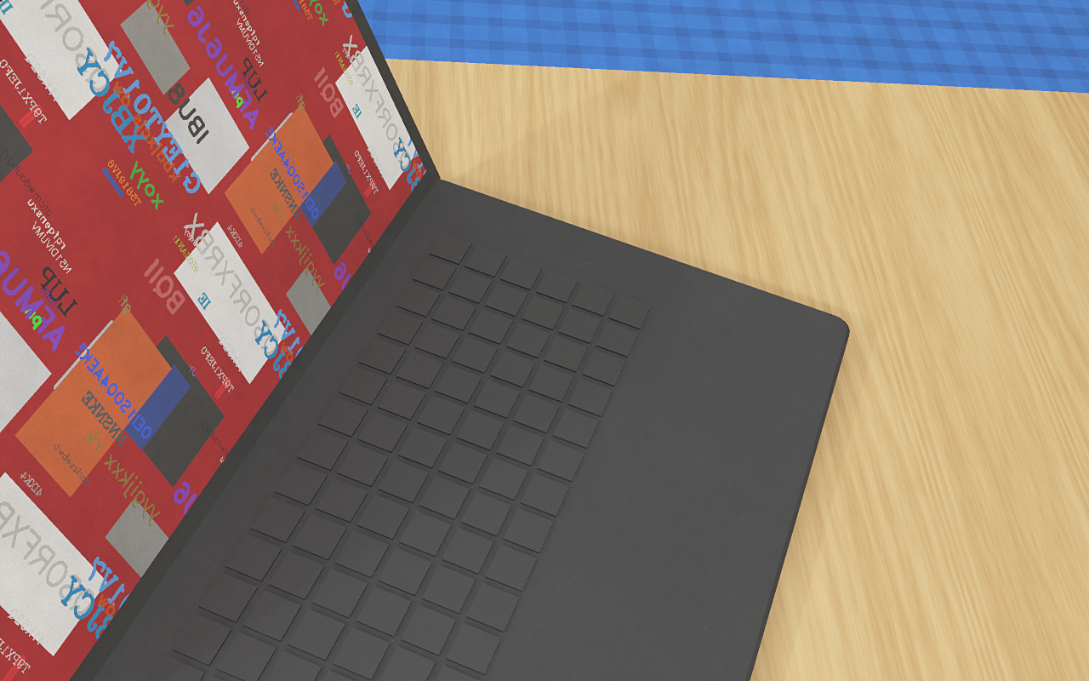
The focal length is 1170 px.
the laptop near x=356, y=384 observed depth = 52.4 cm
nearest pick (pixel x=345, y=521, pixel x=1070, y=440) = pixel x=345, y=521
pixel x=703, y=535 observed depth = 49.3 cm
which nearer pixel x=907, y=535 or pixel x=1086, y=234 = pixel x=907, y=535
